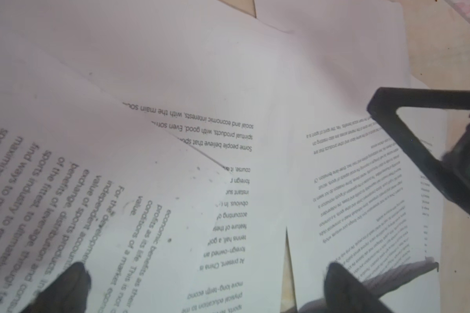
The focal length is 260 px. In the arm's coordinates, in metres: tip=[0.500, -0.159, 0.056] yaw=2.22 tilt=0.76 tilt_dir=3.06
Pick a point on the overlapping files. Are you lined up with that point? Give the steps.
Overlapping files: at (122, 55)
Going straight down, the gripper lands at: (154, 243)
Gap right in the picture ≈ -0.019 m
Gap up in the picture ≈ 0.085 m
Picture right, in the arm's axes = (cos(yaw), sin(yaw)) = (cos(2.22), sin(2.22)) = (-0.605, 0.797)
Picture up, in the arm's axes = (-sin(yaw), cos(yaw)) = (-0.797, -0.605)
Move = gap right × picture right + gap up × picture up = -0.019 × (-0.605, 0.797) + 0.085 × (-0.797, -0.605) = (-0.056, -0.067) m
New position = tip + move = (0.500, -0.159) + (-0.056, -0.067) = (0.444, -0.226) m
Distance to move = √((-0.056)² + (-0.067)²) = 0.087 m
Lined up (within 0.02 m)? 0.087 ≥ 0.02, so no
